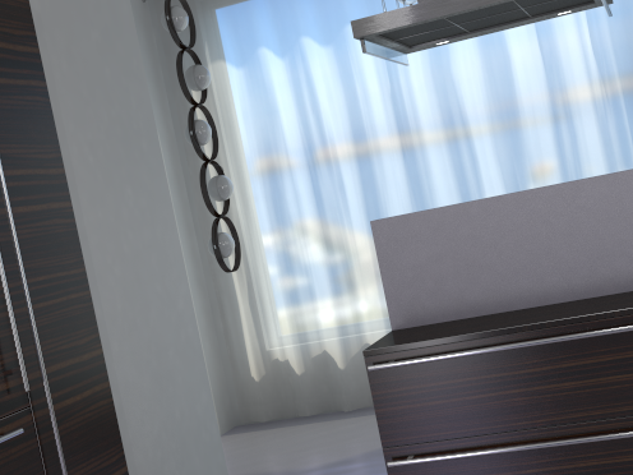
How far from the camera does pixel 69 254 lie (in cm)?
450

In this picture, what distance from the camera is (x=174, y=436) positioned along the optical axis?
521 cm

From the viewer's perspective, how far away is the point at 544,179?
7235mm

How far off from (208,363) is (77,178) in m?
3.24

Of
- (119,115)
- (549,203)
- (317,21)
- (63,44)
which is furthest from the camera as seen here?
(317,21)

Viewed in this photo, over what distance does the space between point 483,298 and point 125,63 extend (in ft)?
7.12

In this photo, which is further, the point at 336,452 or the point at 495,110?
the point at 495,110

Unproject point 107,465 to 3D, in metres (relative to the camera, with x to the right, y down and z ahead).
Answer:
(-0.83, 0.91, 4.47)

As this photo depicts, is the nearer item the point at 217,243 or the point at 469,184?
the point at 217,243

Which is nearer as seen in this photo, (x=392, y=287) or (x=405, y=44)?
(x=392, y=287)

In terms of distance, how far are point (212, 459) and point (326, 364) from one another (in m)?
2.31

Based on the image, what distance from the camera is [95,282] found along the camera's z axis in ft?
15.7

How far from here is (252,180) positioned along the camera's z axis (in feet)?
25.6

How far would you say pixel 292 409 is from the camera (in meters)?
7.86

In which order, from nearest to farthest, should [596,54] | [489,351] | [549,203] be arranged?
[489,351]
[549,203]
[596,54]

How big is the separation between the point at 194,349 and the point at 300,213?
2302 millimetres

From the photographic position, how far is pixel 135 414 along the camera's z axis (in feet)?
16.1

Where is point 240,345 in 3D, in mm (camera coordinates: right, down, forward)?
(-533, 757, 7911)

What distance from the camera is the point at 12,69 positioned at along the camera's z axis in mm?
4357

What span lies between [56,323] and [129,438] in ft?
2.46

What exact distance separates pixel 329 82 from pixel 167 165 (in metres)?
1.26

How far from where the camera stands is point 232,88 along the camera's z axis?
778cm

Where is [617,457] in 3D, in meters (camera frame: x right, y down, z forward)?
(1.02, 0.75, 3.86)
